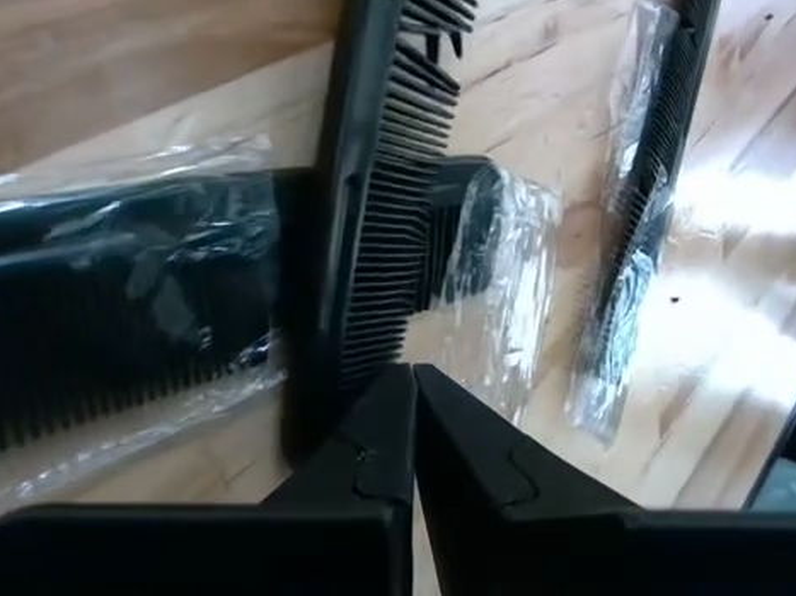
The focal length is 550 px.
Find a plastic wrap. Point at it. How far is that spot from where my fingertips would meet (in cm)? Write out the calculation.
Where the fingertips would meet: at (406, 390), depth: about 11.0 cm
Plastic wrap: at (144, 232), depth: about 7.3 cm
Forward = object depth - fingertip depth = 7.3 - 11.0 = -3.7 cm
Right of the fingertips: about -3.8 cm
Down from the fingertips: about -2.7 cm
Distance = sqrt(forward^2 + right^2 + down^2) = sqrt((-3.7)^2 + (-3.8)^2 + (-2.7)^2) = 6.0 cm
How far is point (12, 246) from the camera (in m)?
0.064
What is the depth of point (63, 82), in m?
0.064
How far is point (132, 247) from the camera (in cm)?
7.2
